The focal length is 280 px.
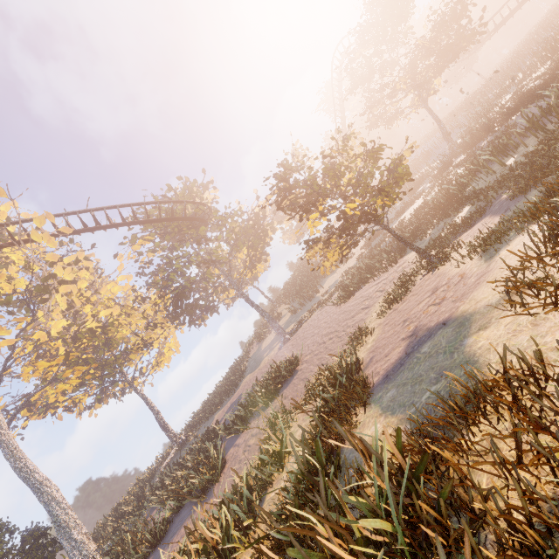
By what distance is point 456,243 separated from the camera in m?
10.9

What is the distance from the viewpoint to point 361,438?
308 cm

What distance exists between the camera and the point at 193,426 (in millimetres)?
29844

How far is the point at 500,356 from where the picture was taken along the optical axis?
11.3 ft

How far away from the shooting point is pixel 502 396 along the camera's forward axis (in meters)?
3.07

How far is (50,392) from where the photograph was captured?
27266 mm

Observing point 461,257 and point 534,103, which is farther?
point 534,103

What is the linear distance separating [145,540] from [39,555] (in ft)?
30.9

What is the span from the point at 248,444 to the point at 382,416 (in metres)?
8.90

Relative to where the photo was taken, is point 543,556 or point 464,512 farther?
point 464,512

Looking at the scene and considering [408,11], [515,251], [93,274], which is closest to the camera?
[515,251]

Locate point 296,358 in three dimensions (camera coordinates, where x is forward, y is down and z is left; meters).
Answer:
(15.43, 4.36, -0.94)

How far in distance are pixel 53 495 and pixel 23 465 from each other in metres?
3.11

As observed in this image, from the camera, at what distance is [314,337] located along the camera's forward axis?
17.9m

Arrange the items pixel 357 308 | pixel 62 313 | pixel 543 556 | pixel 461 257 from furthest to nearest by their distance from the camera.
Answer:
pixel 62 313 > pixel 357 308 > pixel 461 257 > pixel 543 556

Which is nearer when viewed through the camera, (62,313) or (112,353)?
(62,313)

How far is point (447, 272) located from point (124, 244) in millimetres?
26029

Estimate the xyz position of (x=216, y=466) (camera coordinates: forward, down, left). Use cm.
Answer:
(1188, 797, 269)

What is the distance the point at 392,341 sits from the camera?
27.9 ft

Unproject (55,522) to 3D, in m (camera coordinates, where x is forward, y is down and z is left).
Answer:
(17.75, 15.45, 14.23)

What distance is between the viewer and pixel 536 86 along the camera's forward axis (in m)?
19.0

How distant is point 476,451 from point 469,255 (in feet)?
20.8

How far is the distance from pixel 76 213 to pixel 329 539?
24.5 meters
